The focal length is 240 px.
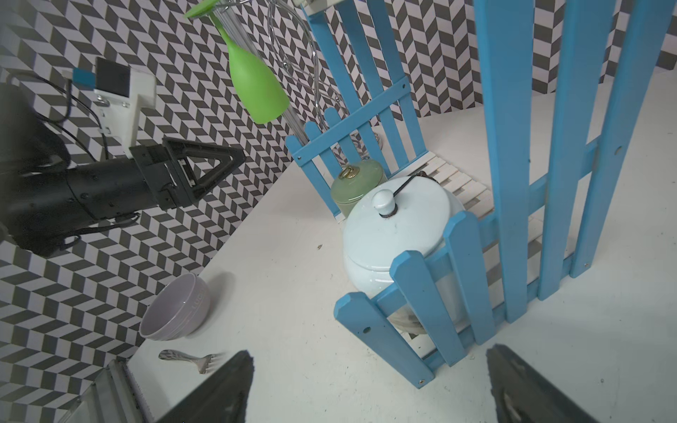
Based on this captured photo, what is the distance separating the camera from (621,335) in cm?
19.7

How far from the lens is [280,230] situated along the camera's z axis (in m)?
0.502

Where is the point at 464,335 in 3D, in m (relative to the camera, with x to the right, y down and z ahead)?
(0.105, 0.101, 0.223)

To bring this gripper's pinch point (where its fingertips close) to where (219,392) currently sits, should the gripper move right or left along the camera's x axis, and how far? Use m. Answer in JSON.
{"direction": "left", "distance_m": 0.046}

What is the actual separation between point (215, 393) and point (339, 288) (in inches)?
11.12

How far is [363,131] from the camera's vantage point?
363 millimetres

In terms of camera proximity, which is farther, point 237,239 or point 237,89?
point 237,239

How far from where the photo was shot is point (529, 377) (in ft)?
0.236

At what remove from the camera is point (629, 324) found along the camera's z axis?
0.200 metres

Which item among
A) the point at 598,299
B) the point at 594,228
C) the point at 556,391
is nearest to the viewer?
the point at 556,391

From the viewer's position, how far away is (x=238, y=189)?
0.700 metres

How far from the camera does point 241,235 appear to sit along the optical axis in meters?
0.563

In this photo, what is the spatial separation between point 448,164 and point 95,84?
451 mm

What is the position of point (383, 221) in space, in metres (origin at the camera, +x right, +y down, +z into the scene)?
(0.026, 0.001, 0.196)

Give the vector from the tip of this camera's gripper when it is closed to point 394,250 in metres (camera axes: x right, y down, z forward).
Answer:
(0.027, -0.030, 0.085)

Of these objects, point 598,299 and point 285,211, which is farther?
point 285,211

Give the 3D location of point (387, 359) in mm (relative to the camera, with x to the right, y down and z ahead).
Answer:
(25, 96, 176)

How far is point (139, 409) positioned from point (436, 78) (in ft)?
2.490

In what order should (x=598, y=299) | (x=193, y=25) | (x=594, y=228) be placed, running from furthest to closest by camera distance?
(x=193, y=25) → (x=598, y=299) → (x=594, y=228)

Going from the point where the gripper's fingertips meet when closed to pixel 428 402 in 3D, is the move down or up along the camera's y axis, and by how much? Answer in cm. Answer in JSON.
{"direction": "down", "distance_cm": 10.9}

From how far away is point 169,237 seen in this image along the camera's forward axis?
0.579 metres

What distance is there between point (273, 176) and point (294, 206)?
315mm

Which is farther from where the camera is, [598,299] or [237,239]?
[237,239]

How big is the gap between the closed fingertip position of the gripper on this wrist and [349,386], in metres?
0.205

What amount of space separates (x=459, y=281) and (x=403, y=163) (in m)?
0.304

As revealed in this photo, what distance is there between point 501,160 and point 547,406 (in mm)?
95

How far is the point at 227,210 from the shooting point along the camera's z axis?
2.228 feet
